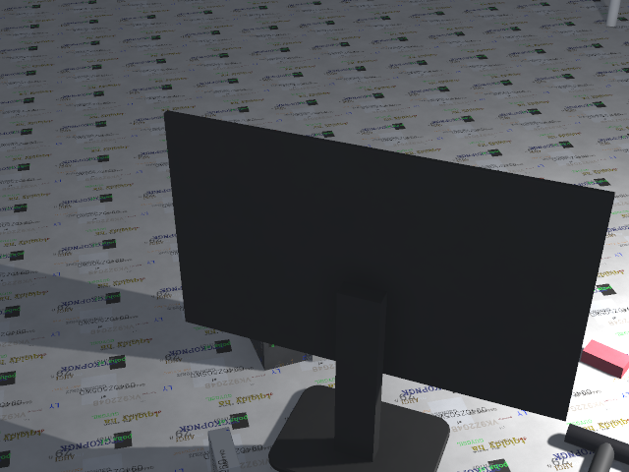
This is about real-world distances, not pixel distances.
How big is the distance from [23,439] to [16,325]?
0.256m

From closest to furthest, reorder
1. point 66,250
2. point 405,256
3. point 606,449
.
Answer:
point 405,256 → point 606,449 → point 66,250

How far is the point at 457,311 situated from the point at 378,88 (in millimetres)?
1227

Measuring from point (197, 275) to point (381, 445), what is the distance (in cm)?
34.3

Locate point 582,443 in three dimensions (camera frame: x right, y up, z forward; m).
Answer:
(0.363, -0.282, 1.228)

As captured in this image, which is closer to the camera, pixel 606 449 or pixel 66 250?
pixel 606 449

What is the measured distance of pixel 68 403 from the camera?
131.3 cm

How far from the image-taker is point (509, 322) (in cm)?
103.6

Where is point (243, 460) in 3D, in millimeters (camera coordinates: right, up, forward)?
(-97, -304, 1224)

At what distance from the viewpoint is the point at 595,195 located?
913 millimetres

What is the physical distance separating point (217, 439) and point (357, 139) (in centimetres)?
99.2

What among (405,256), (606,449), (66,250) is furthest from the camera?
(66,250)

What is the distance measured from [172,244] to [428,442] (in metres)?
0.644

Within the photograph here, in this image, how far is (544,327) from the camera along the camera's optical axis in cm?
102.2

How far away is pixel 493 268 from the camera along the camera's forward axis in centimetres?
100.5

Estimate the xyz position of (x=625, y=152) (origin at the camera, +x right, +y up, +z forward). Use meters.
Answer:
(0.664, 0.177, 1.932)

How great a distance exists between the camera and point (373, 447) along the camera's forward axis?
1196 millimetres

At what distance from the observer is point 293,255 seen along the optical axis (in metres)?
1.102

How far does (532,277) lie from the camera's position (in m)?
0.993

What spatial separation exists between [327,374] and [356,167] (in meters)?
0.462

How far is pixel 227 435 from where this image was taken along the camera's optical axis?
114.4 centimetres

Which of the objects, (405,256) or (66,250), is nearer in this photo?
(405,256)
